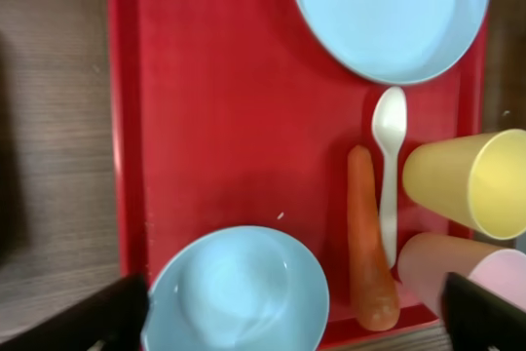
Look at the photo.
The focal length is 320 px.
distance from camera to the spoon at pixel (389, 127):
27 cm
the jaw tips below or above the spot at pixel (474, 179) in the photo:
Below
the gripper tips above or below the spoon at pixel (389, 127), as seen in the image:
Below
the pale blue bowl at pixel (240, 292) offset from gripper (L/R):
Left 4 cm
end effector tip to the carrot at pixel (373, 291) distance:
17 cm
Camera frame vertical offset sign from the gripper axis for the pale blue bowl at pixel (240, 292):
Down
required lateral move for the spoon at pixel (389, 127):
Right
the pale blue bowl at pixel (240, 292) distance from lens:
24 cm
